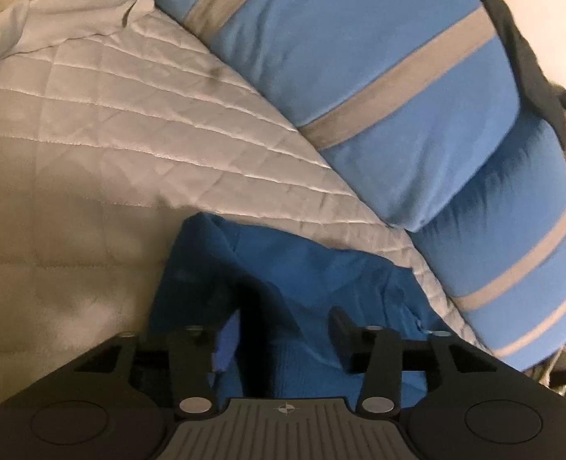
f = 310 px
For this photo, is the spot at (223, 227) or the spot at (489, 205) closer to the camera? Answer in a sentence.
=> Of the spot at (223, 227) and the spot at (489, 205), the one in front from the camera's view is the spot at (223, 227).
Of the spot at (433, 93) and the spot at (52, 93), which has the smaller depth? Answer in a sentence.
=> Looking at the spot at (433, 93) and the spot at (52, 93), the camera sits closer to the spot at (52, 93).
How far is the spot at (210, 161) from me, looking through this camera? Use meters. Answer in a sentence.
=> From the viewpoint of this photo, the spot at (210, 161) is 0.233 m away.
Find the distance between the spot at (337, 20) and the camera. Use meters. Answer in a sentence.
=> Looking through the camera, the spot at (337, 20) is about 0.246 m away.
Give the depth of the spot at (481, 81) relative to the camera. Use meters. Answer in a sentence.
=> Relative to the camera, the spot at (481, 81) sits at a depth of 0.283 m.
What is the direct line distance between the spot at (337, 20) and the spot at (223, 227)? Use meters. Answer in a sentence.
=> The estimated distance from the spot at (223, 227) to the spot at (337, 20) is 0.232 m.
